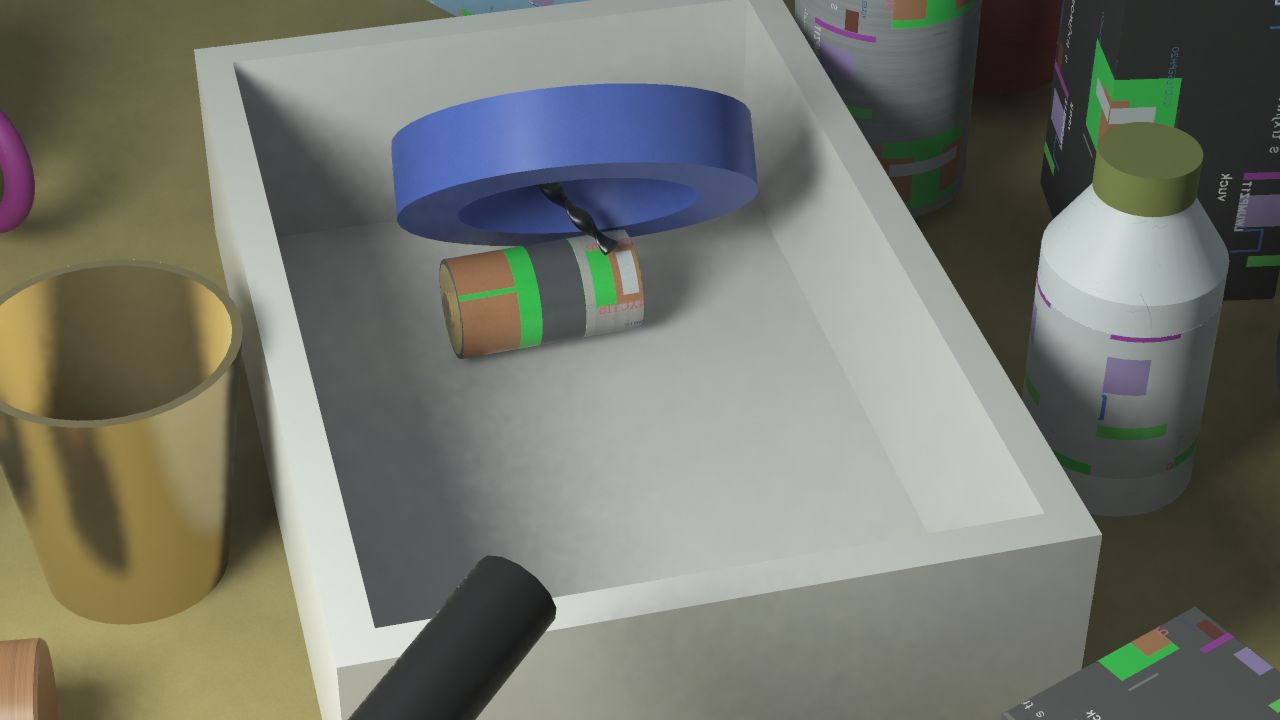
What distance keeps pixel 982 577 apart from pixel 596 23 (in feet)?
0.953

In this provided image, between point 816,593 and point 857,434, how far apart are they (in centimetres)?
16.4

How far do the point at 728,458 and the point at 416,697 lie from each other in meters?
0.258

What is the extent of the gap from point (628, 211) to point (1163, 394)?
19.0cm

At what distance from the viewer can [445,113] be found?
76.7cm

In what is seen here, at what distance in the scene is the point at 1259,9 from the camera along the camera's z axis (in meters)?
0.801

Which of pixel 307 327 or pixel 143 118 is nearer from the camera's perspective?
pixel 307 327

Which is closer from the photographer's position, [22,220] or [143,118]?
[22,220]

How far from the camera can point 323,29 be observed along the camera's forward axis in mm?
1011

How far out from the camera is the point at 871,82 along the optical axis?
0.864 metres

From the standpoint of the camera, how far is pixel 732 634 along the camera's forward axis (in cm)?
65.2

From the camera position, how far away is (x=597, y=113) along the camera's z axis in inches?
29.69

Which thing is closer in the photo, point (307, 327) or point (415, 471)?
point (415, 471)

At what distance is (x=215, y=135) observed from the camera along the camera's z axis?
0.812 meters

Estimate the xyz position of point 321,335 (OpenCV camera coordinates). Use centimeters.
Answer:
(-10.5, -0.8, 84.8)

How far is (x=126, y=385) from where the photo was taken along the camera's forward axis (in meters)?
0.761

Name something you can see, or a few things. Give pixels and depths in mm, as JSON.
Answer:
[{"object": "battery", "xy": [540, 294], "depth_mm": 823}, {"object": "bottle", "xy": [1127, 322], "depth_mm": 739}]

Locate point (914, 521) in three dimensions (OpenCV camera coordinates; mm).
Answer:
(83, 49, 776)
